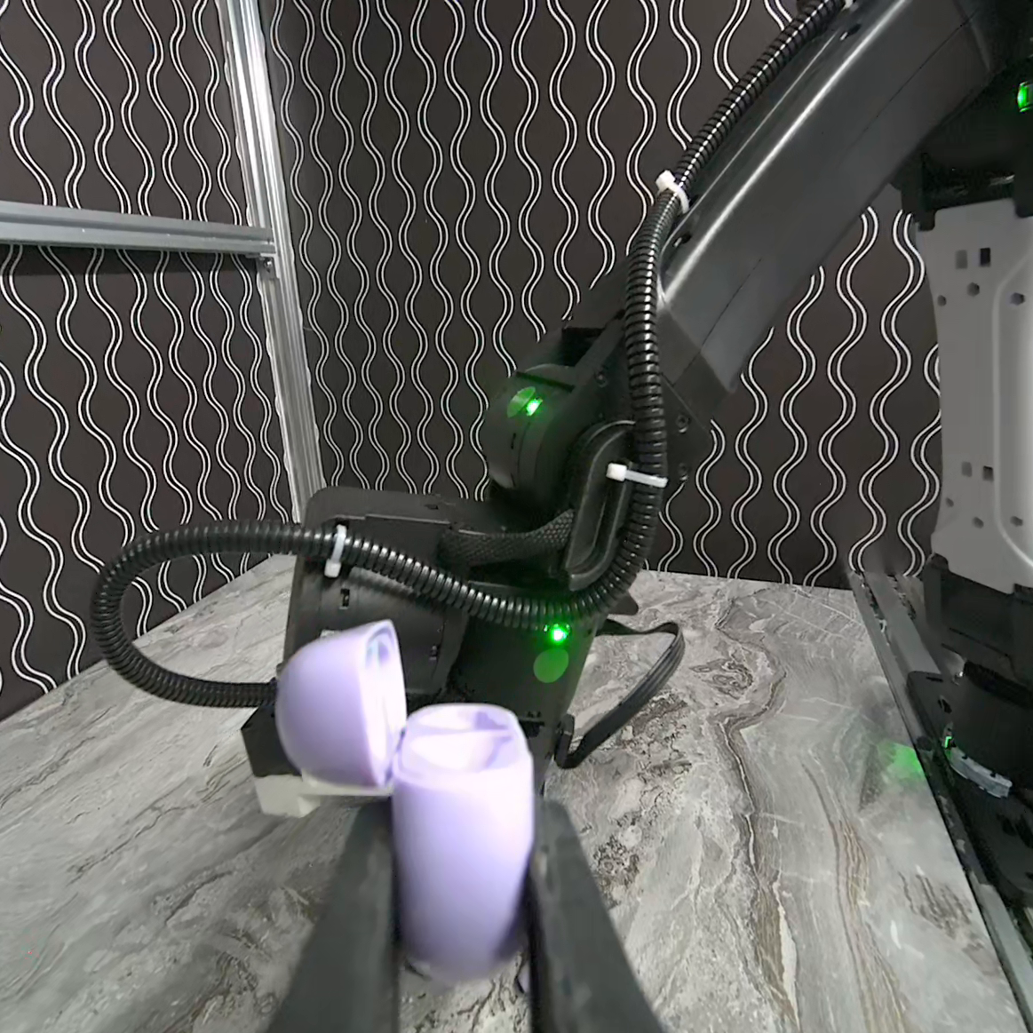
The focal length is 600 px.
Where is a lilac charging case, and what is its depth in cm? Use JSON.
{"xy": [472, 838], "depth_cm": 6.8}
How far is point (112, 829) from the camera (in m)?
0.403
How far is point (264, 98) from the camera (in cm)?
78.3
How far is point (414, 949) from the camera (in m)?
0.068
